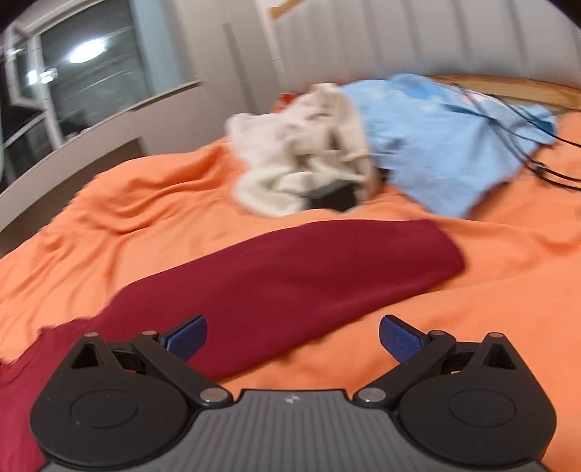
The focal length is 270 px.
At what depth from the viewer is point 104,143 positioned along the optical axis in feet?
3.886

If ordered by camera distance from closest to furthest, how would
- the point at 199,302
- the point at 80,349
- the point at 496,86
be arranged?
the point at 80,349
the point at 199,302
the point at 496,86

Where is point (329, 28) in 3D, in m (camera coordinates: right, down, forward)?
(0.129, -0.819, 0.728)

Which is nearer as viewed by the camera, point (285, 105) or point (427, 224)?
point (427, 224)

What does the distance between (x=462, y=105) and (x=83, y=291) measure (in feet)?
2.090

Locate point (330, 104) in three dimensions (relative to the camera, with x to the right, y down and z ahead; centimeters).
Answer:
(5.5, -21.8, 35.4)

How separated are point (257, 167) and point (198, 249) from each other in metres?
0.202

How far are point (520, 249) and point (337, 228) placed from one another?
0.571ft

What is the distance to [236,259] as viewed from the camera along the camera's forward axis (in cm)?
23.1

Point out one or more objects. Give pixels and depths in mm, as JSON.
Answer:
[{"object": "cream garment", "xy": [301, 149], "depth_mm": 405}]

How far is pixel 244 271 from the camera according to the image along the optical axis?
0.714ft

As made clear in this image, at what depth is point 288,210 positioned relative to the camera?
34.0 cm

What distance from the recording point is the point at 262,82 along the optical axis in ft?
4.973

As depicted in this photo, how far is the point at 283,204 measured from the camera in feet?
1.152

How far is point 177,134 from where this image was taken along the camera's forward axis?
1402 millimetres

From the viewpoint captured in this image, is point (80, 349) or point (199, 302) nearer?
point (80, 349)

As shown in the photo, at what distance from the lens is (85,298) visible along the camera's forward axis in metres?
0.328

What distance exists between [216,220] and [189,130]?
139.1 cm
